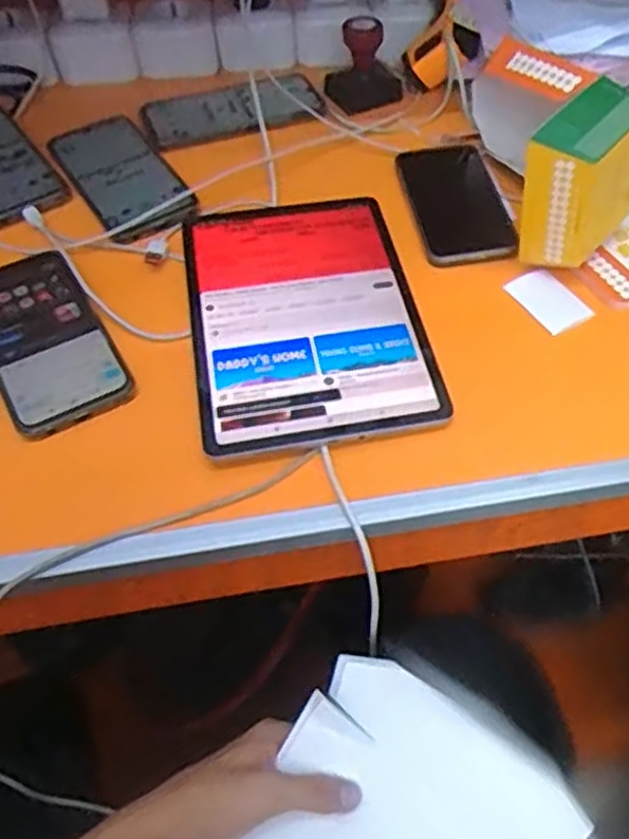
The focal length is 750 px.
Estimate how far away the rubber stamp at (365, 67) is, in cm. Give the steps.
Edges: (347, 18), (377, 108)
Physical span ≈ 9.3 cm
Span in pixels = √((377 − 347)² + (108 − 18)²) = 95 px
Depth = focal length × physical span ÷ span in pixels = 750 × 9.3 ÷ 95 = 73.4 cm
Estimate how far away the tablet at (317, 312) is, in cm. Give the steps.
Edges: (194, 369), (427, 334)
Physical span ≈ 17.6 cm
Span in pixels = √((427 − 194)² + (369 − 334)²) = 236 px
Depth = focal length × physical span ÷ span in pixels = 750 × 17.6 ÷ 236 = 55.9 cm
